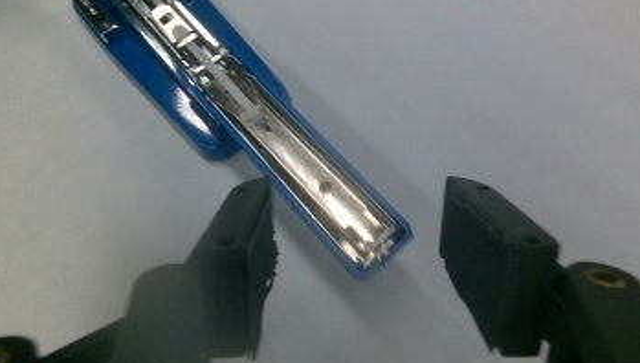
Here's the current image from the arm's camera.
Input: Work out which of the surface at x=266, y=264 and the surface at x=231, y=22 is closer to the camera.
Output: the surface at x=266, y=264
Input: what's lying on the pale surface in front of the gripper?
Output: An opened blue stapler is lying on the pale surface.
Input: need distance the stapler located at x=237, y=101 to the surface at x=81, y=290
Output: 10.0 cm
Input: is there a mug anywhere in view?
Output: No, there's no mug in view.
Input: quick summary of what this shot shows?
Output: A blue stapler opened up to show its metal insides lies on a plain pale surface, with two dark gripper fingers at the bottom of the frame.
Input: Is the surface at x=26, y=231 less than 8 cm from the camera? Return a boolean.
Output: false
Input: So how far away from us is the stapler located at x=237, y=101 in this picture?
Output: 15.4 cm
